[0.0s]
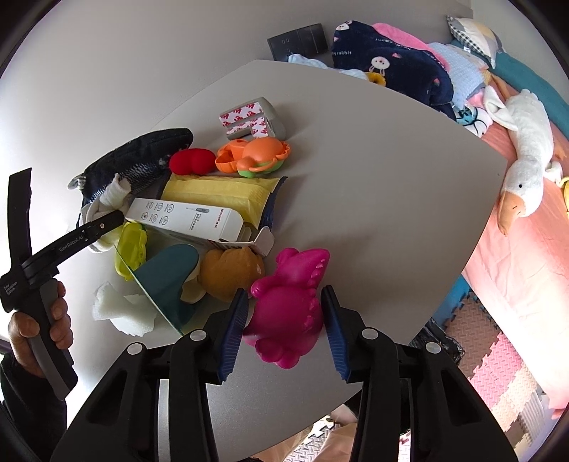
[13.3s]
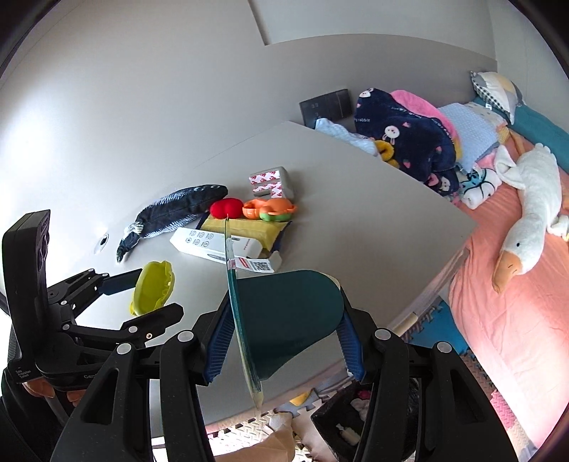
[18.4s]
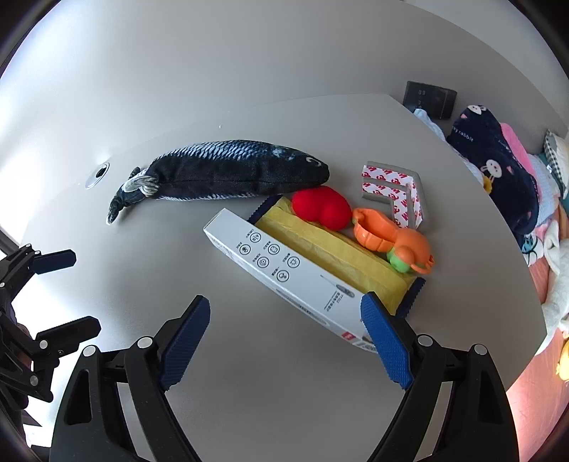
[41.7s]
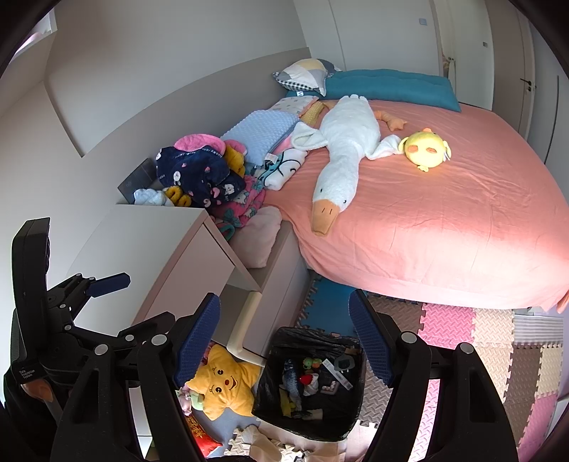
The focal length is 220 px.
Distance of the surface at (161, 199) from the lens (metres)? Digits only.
0.548
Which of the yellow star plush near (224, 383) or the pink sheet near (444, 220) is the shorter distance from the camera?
pink sheet
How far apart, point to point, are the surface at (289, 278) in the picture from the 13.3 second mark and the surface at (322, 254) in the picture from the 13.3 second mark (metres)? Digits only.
0.141
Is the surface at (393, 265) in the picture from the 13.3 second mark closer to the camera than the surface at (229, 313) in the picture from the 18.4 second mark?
no
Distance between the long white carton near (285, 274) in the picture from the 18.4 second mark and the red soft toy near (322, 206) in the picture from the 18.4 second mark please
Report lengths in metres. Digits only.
0.060
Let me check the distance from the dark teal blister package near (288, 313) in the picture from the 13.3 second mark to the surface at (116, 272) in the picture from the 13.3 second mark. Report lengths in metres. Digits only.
0.401
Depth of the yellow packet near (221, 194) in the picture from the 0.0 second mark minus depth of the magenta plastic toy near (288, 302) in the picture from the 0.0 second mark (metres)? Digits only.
0.062
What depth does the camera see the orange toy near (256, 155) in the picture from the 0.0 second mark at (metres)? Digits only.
0.164
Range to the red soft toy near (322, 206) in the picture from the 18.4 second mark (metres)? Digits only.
0.164
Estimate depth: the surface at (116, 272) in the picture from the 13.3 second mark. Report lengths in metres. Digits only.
0.323
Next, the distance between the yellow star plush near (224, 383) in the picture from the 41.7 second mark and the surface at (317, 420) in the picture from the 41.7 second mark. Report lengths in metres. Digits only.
0.406
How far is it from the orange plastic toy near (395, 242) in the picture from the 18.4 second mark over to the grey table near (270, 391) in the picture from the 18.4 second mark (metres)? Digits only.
0.140
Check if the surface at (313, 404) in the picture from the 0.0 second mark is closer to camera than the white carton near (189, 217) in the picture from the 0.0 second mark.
yes
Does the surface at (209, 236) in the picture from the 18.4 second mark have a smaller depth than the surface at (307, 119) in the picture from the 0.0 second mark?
yes
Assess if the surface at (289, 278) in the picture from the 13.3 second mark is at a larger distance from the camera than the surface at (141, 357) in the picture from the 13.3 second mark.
yes
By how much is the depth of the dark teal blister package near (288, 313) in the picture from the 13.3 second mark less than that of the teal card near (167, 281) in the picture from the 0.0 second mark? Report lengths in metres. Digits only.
0.031
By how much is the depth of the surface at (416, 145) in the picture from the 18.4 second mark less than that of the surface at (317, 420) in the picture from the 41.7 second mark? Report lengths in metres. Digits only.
0.359
